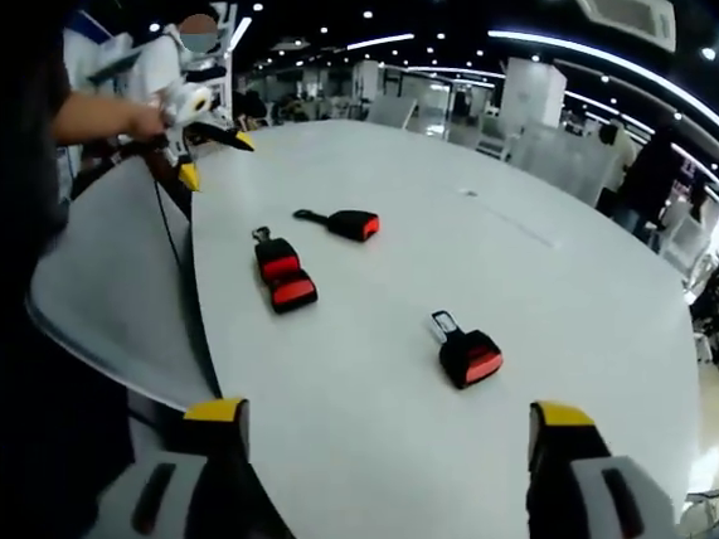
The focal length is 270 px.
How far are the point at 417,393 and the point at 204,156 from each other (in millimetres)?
1246

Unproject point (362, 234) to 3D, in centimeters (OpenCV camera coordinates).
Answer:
(0.3, -5.1, 38.9)

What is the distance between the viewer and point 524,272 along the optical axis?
355 mm

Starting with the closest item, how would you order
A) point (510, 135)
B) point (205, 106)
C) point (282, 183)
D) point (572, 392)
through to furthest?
point (572, 392), point (205, 106), point (282, 183), point (510, 135)

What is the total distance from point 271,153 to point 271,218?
0.59 m

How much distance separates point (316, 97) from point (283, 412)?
620.2cm

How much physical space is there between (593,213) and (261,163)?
1172 millimetres

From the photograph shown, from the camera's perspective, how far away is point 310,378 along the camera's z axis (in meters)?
0.22

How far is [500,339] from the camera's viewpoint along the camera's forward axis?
0.26m

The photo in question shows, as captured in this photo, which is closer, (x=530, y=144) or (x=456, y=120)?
(x=530, y=144)

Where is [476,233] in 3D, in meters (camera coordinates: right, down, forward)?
(0.207, -0.067, 0.441)

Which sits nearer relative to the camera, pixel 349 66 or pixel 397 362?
pixel 397 362

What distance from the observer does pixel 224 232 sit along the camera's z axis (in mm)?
423

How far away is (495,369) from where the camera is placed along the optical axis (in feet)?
0.70

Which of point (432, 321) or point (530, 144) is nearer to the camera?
point (432, 321)

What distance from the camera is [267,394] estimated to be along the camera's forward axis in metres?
0.20

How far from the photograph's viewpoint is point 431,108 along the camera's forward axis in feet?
15.11

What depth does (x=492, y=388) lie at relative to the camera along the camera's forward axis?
0.21m

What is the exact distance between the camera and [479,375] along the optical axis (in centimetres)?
20.7

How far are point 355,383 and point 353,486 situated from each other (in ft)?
0.30

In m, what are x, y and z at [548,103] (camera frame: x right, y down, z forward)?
(2.815, -2.656, 2.745)

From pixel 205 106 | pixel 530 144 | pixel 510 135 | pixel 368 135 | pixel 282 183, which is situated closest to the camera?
pixel 205 106

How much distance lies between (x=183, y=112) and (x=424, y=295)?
1.497 ft
